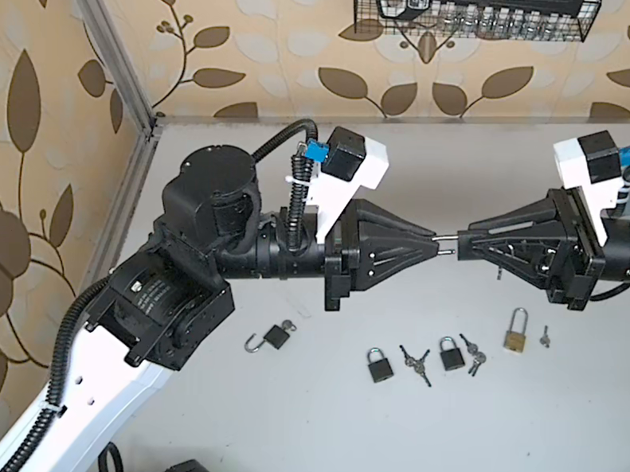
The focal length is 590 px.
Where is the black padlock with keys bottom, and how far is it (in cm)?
(381, 369), 89.3 cm
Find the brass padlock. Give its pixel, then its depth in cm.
(513, 341), 91.9 cm
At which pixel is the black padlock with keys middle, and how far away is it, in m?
(450, 357), 0.907 m
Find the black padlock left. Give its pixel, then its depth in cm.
(275, 337), 93.4 cm
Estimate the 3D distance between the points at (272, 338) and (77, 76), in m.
0.578
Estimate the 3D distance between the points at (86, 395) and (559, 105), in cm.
105.7
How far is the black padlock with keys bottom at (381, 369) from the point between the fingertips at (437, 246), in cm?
43.6
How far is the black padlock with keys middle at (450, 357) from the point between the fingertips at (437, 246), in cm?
44.0
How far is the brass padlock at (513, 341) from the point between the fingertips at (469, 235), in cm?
46.2
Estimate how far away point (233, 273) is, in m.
0.490
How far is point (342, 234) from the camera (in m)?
0.482
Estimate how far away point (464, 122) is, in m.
1.261
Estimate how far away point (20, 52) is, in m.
0.871
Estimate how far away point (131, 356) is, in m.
0.420
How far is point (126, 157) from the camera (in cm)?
123.6
